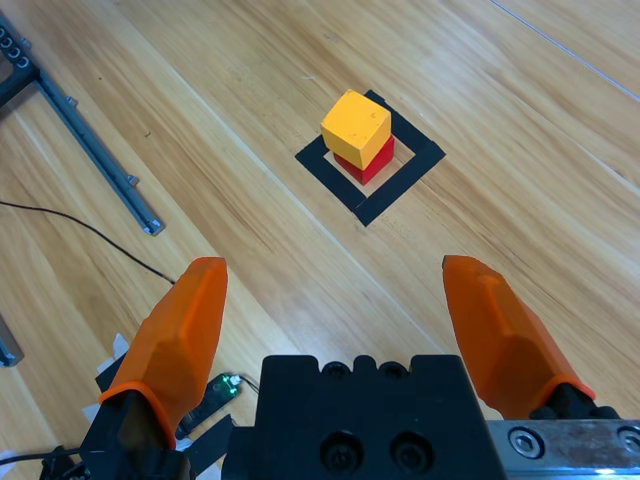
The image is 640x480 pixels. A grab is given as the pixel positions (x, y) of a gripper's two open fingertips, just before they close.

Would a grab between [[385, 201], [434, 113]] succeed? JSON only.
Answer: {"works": false, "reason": "misses"}

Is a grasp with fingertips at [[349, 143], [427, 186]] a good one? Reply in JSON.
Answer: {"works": false, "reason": "finger_hits_object"}

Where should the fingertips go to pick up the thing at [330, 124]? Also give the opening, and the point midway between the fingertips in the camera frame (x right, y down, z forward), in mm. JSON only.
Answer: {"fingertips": [[329, 175], [385, 102]], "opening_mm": 79, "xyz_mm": [32, -92, 328]}

